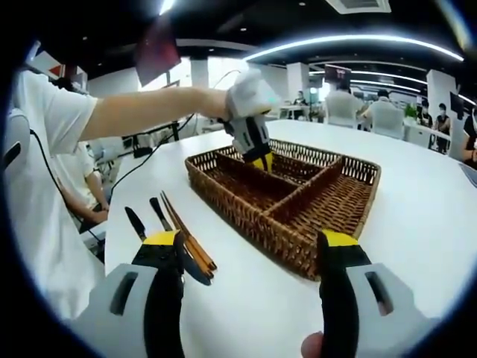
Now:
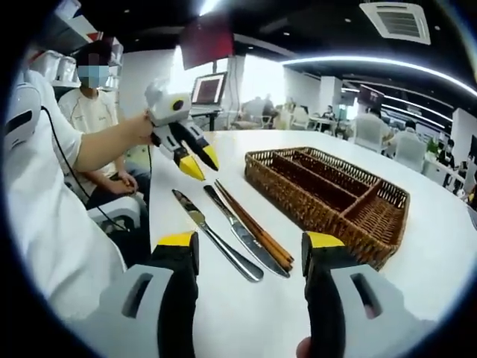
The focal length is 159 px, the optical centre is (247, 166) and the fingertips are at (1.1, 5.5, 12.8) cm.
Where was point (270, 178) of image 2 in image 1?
[201, 180]
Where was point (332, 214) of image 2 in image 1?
[252, 212]
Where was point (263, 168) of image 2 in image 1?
[195, 171]
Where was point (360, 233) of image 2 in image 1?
[287, 234]
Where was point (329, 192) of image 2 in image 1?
[269, 184]
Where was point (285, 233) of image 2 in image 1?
[213, 237]
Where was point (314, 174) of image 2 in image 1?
[252, 167]
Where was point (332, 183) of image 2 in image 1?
[270, 174]
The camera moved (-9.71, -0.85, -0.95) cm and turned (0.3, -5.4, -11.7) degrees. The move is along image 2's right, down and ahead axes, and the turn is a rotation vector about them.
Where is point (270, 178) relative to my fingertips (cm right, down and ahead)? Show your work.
Same point in image 1: (201, 180)
Lens distortion: small
Corrected for the turn = (201, 180) rotated by (-0.3, 5.4, 11.7) degrees = (215, 173)
Shift in x = 215 − 270 = -55 px
Pixels from centre = 215 − 247 = -32 px
Depth = (focal length × move right − pixels from centre × move ahead) / shift = (159 × (-9.71) − (-32) × (-0.95)) / (-55) = (-1543.89 − 30.4) / (-55) = -1574.29 / (-55) = 28.6 cm
Right of the camera = (x − centre x) × depth / focal length = (270 − 247) × 28.6 / 159 = 4.1 cm
Down from the camera = (y − centre y) × depth / focal length = (178 − 166) × 28.6 / 159 = 2.2 cm
Offset = (right, down, depth) − fingertips = (4.1, 2.2, 28.6) − (1.1, 5.5, 12.8) = (3.0, -3.3, 15.8) cm
Is that point where the fingertips would close? no
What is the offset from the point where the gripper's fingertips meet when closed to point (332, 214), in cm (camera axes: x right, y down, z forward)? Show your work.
Same point in image 1: (252, 212)
Lens distortion: too large to triangulate
Depth by eye ≈ 17.7 cm
Right of the camera ≈ 10.8 cm
Down from the camera ≈ 6.1 cm
Offset = (right, down, depth) − fingertips = (10.8, 6.1, 17.7) − (1.1, 5.5, 12.8) = (9.7, 0.6, 4.9) cm
Is that point where the fingertips would close? no
